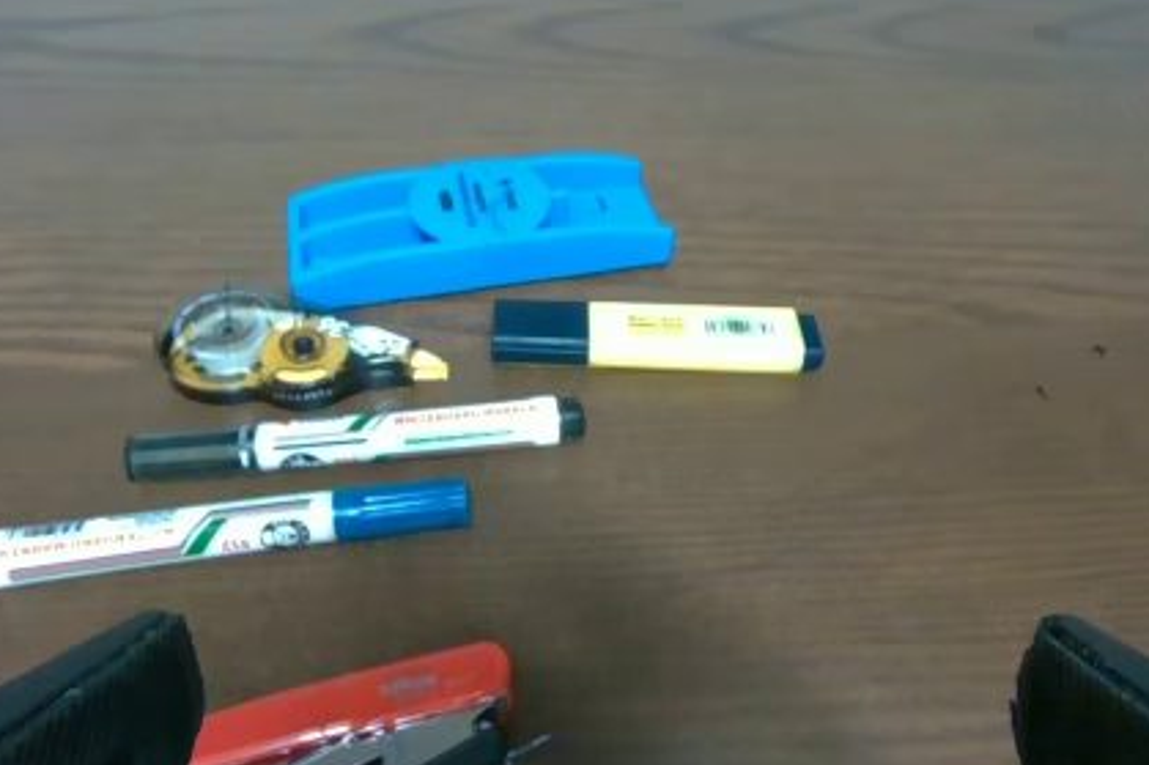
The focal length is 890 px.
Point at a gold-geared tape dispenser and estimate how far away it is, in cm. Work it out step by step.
Pixel: (245, 349)
Edge pixels: (157, 340), (441, 359)
Apparent size = √((441 − 157)² + (359 − 340)²) = 285 px
Physical size ≈ 10.0 cm
Depth = focal length × physical size ÷ apparent size = 890 × 10.0 ÷ 285 = 31.2 cm
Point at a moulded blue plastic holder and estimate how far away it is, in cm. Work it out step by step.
Pixel: (459, 226)
Edge pixels: (289, 250), (647, 201)
Apparent size = √((647 − 289)² + (250 − 201)²) = 361 px
Physical size ≈ 13.8 cm
Depth = focal length × physical size ÷ apparent size = 890 × 13.8 ÷ 361 = 34.0 cm
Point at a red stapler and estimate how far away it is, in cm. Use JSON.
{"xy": [360, 749], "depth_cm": 20.2}
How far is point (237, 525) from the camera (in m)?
0.250
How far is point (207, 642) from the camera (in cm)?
23.7
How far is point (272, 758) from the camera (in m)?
0.201
